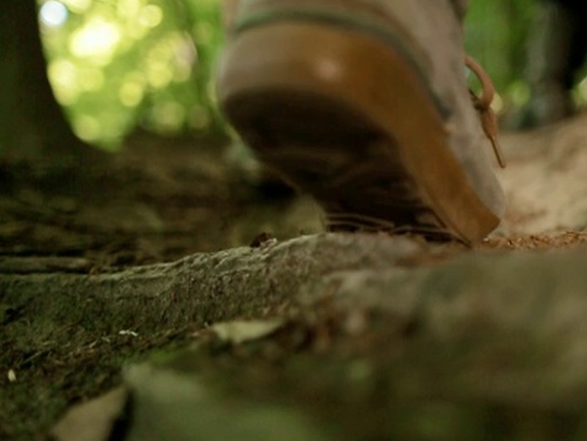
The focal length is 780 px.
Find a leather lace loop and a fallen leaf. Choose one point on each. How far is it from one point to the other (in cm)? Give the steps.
Leather lace loop: at (486, 108), depth ≈ 48.0 cm
Fallen leaf: at (89, 425), depth ≈ 34.4 cm
Difference in the image plane ≈ 25.0 cm
Depth difference = 48.0 − 34.4 = 13.6 cm
Total distance = √(difference in the image plane² + depth difference²) = √(25.0² + 13.6²) = 28.5 cm
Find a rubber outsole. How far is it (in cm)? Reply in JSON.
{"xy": [351, 130], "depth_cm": 35.2}
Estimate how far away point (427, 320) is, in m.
0.313
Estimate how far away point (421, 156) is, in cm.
37.6
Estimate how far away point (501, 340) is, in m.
0.295
